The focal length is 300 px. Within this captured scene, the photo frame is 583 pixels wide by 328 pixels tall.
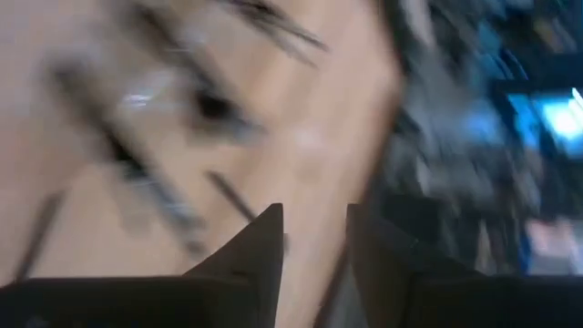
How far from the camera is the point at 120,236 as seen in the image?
8.66 inches

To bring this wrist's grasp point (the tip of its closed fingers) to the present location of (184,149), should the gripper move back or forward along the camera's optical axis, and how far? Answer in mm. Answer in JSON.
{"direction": "forward", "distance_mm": 141}

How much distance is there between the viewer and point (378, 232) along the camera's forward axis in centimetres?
8.1

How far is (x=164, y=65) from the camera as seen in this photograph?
0.747 feet

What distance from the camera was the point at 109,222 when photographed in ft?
0.698

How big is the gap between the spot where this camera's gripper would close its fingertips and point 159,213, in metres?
0.176

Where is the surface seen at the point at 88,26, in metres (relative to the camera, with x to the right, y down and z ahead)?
(-0.129, -0.089, 0.188)

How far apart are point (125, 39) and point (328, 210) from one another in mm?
325

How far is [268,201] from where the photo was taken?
0.336m

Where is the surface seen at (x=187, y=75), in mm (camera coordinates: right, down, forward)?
(-84, -75, 243)

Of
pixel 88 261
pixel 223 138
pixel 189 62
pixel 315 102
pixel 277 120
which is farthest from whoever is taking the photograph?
pixel 315 102

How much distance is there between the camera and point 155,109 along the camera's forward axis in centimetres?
22.7

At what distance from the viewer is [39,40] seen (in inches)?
6.75

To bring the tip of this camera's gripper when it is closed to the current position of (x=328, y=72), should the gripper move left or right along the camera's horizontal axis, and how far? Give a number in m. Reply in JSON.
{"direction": "right", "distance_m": 0.041}

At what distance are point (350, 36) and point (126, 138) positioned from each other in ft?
1.094

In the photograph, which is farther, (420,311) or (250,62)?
(250,62)

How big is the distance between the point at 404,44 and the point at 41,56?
21.28 inches

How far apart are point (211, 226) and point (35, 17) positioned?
19.5 cm

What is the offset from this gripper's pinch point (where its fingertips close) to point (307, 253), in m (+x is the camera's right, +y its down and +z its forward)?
(0.015, 0.103, 0.300)

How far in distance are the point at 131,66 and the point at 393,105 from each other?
1.542 ft

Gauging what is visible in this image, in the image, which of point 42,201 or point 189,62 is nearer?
point 42,201

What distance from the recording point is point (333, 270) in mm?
470

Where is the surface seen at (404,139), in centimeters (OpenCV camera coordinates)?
(23.2, -5.2, 59.2)

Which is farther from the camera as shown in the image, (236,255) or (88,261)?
(88,261)

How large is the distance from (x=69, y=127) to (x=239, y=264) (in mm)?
186

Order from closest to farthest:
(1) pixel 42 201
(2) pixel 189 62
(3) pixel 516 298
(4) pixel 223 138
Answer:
1. (3) pixel 516 298
2. (1) pixel 42 201
3. (2) pixel 189 62
4. (4) pixel 223 138

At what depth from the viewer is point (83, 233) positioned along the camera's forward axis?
20.1 centimetres
